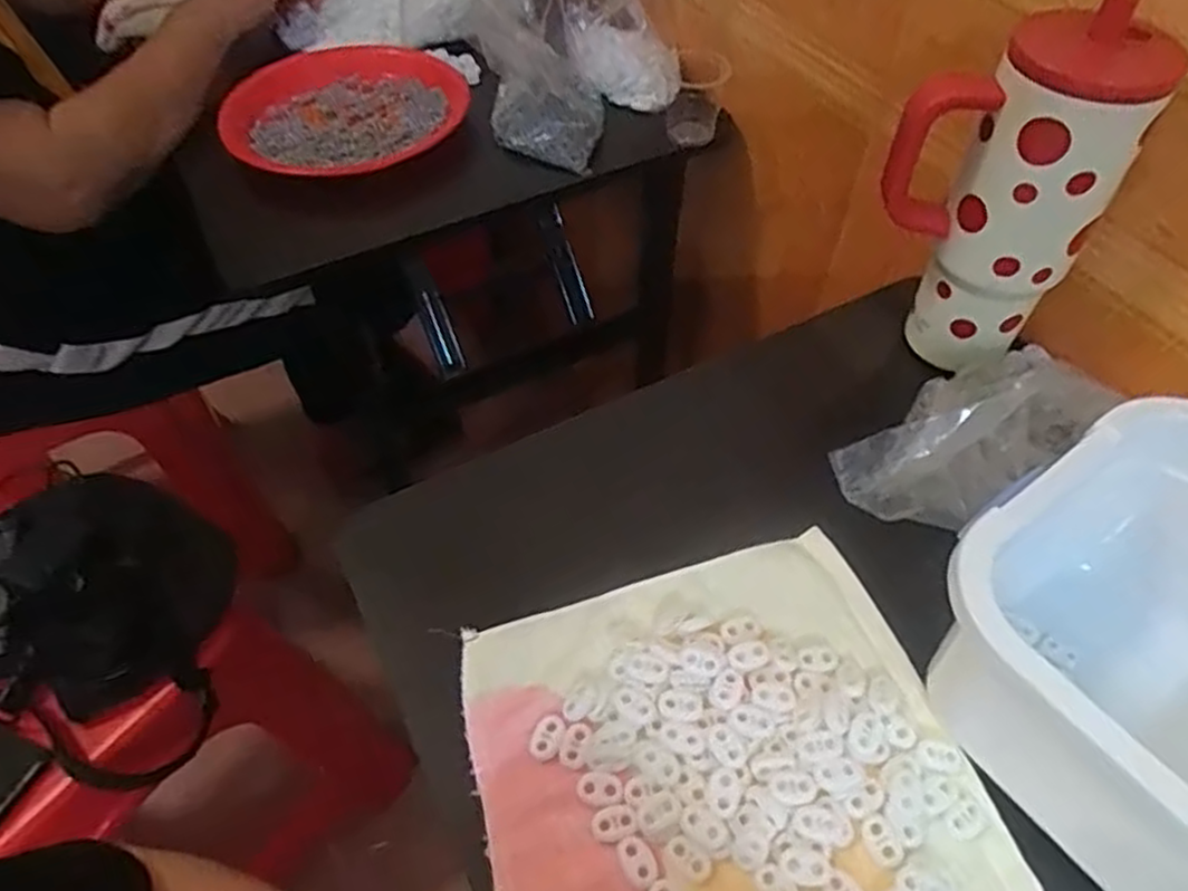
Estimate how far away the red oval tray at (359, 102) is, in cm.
78.8
